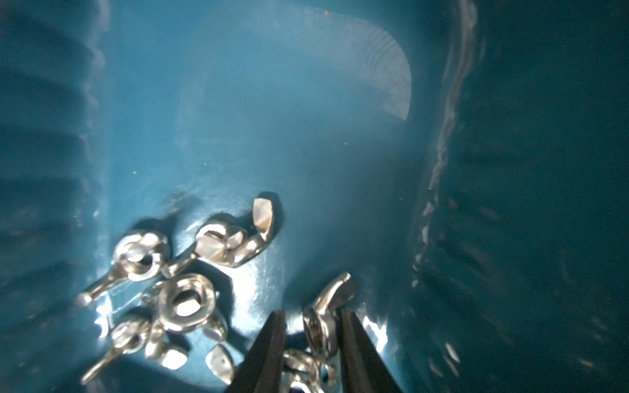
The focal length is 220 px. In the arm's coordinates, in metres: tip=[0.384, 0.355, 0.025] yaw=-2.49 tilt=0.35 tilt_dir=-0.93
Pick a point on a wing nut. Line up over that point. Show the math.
Wing nut: at (323, 323)
Where the gripper would land: (312, 322)
Error right in the picture ≈ 0.004 m
Error up in the picture ≈ 0.004 m
Picture right, in the arm's axes = (cos(yaw), sin(yaw)) = (cos(-2.49), sin(-2.49)) = (-0.795, -0.606)
Picture up, in the arm's axes = (-sin(yaw), cos(yaw)) = (0.606, -0.795)
Move = error right · picture right + error up · picture up = 0.004 · (-0.795, -0.606) + 0.004 · (0.606, -0.795) = (-0.001, -0.006) m
New position = tip + move = (0.384, 0.355) + (-0.001, -0.006) = (0.383, 0.349) m
Distance to move = √((-0.001)² + (-0.006)²) = 0.006 m
Lined up to begin with (within 0.02 m)? 0.006 < 0.02, so yes
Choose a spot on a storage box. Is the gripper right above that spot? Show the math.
Storage box: at (272, 119)
Where the gripper would land: (312, 322)
Error right in the picture ≈ -0.016 m
Error up in the picture ≈ 0.079 m
Picture right, in the arm's axes = (cos(yaw), sin(yaw)) = (cos(-2.49), sin(-2.49)) = (-0.795, -0.606)
Picture up, in the arm's axes = (-sin(yaw), cos(yaw)) = (0.606, -0.795)
Move = error right · picture right + error up · picture up = -0.016 · (-0.795, -0.606) + 0.079 · (0.606, -0.795) = (0.061, -0.053) m
New position = tip + move = (0.384, 0.355) + (0.061, -0.053) = (0.445, 0.302) m
Distance to move = √(0.061² + (-0.053)²) = 0.081 m
Lined up (within 0.02 m)? 0.081 ≥ 0.02, so no
